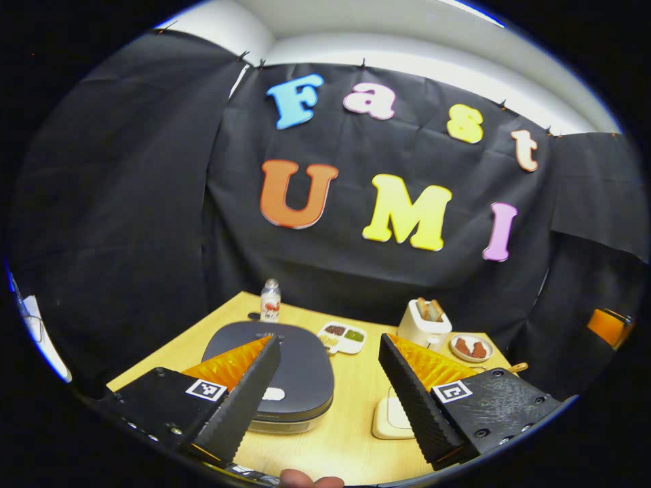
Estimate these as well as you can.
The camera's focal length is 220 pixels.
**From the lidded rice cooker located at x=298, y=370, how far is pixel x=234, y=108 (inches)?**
Around 46.6 in, point to point.

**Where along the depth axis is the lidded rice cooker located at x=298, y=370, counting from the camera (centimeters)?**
27.7 cm, roughly.

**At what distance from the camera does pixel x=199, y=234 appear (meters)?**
Approximately 0.872 m.

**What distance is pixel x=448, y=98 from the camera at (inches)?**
It's roughly 26.9 in from the lens.

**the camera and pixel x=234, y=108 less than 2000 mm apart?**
yes

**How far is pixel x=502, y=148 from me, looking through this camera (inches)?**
About 26.2 in from the camera.

